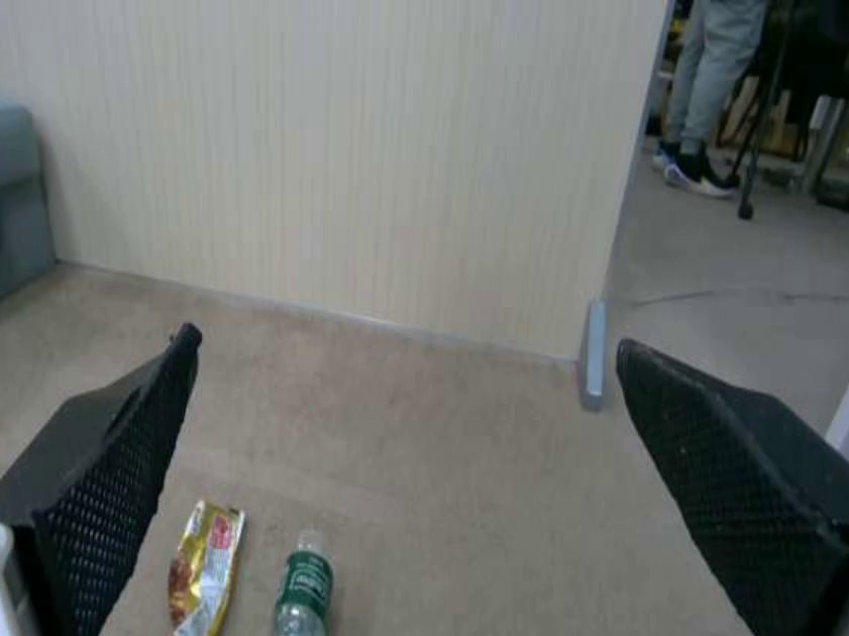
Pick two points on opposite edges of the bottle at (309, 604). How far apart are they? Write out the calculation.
Real size ≈ 5.5 cm
Endpoints: (277, 600), (328, 607)
Apparent size = √((328 − 277)² + (607 − 600)²) = 51 px
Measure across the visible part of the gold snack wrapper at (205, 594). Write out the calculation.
Real size ≈ 7.1 cm
Endpoints: (169, 585), (228, 600)
Apparent size = √((228 − 169)² + (600 − 585)²) = 61 px
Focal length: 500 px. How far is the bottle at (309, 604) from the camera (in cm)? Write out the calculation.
Distance = focal length × real size ÷ apparent size = 500 × 5.5 ÷ 51 = 53.9 cm
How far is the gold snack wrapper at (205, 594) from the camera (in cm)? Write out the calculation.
Distance = focal length × real size ÷ apparent size = 500 × 7.1 ÷ 61 = 58.2 cm
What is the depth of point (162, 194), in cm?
109.9
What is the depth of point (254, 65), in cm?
97.3
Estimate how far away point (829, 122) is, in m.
2.493
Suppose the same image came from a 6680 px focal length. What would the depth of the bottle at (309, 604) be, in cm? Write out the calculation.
Distance = focal length × real size ÷ apparent size = 6680 × 5.5 ÷ 51 = 720.4 cm
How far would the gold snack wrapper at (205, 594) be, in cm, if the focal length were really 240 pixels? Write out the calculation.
Distance = focal length × real size ÷ apparent size = 240 × 7.1 ÷ 61 = 27.9 cm
